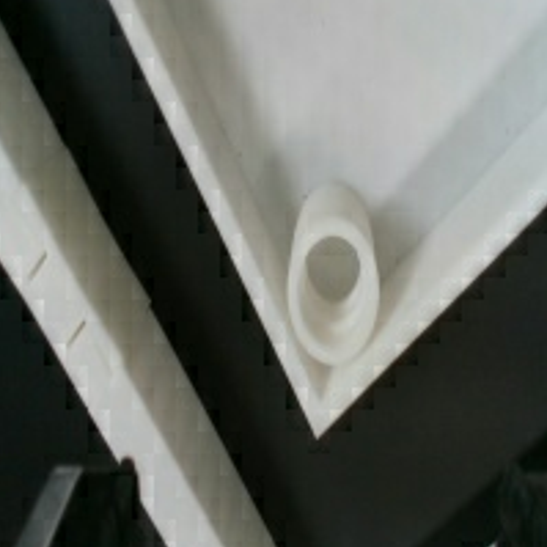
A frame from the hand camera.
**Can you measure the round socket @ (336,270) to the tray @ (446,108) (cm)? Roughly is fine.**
About 5cm apart.

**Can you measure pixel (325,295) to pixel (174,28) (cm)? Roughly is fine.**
About 8cm apart.

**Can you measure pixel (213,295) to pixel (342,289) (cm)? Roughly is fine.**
About 6cm apart.

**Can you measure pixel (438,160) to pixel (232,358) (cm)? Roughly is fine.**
About 10cm apart.

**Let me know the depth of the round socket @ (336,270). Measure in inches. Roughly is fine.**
Somewhere near 7in.

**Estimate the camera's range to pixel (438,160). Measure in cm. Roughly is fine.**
About 17cm.

